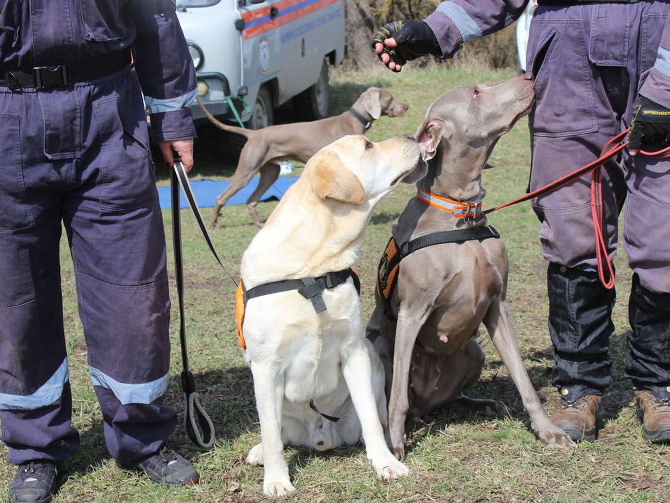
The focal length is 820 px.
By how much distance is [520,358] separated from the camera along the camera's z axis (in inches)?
126

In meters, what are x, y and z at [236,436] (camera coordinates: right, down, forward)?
(-0.41, 0.77, 3.43)

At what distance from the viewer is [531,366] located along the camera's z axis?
13.2ft

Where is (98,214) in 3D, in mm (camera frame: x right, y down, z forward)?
(-807, -127, 2810)

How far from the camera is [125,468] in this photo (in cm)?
314

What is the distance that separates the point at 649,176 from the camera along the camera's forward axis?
290 centimetres

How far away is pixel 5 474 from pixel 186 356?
0.80 m

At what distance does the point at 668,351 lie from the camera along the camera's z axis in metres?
3.12

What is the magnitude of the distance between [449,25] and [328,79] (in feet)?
32.9

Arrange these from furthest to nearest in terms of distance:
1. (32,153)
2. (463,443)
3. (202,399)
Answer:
(202,399) → (463,443) → (32,153)

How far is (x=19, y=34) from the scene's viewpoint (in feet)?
8.42

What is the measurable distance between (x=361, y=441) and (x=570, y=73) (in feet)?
5.28

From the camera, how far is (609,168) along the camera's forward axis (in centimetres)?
312

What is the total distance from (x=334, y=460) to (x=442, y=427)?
52 centimetres

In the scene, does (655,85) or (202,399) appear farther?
(202,399)

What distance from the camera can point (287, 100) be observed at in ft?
35.0

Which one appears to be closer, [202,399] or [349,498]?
[349,498]

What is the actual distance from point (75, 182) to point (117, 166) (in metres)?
0.15

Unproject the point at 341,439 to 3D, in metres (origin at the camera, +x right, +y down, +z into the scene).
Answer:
(0.03, 0.74, 3.25)

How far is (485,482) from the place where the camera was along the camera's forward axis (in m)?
2.86

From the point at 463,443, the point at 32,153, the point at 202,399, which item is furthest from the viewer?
the point at 202,399

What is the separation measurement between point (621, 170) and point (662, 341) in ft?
2.18

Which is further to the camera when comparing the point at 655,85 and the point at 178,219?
the point at 178,219
